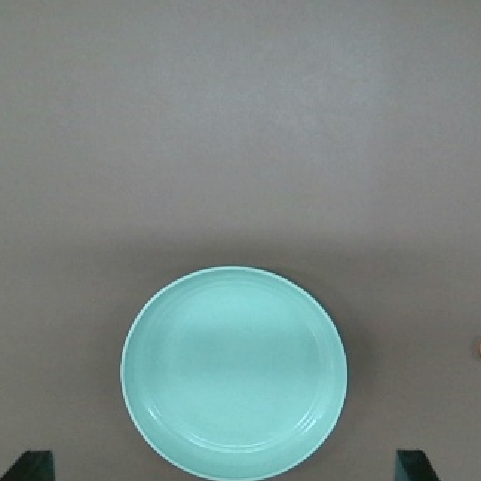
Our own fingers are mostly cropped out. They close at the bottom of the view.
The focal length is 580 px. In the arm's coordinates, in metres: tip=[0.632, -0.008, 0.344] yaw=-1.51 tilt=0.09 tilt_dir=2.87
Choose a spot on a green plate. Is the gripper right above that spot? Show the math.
Green plate: pixel (233, 371)
Spot straight below the gripper: (262, 248)
Gap right in the picture ≈ -0.029 m
Gap up in the picture ≈ -0.111 m
Picture right, in the arm's axes = (cos(yaw), sin(yaw)) = (cos(-1.51), sin(-1.51)) = (0.061, -0.998)
Picture up, in the arm's axes = (-sin(yaw), cos(yaw)) = (0.998, 0.061)
Move = gap right × picture right + gap up × picture up = -0.029 × (0.061, -0.998) + (-0.111) × (0.998, 0.061) = (-0.113, 0.022) m
Goal = tip + move = (0.632, -0.008) + (-0.113, 0.022) = (0.519, 0.014) m
Distance to move = √((-0.113)² + 0.022²) = 0.115 m
Lined up (within 0.02 m)? 0.115 ≥ 0.02, so no
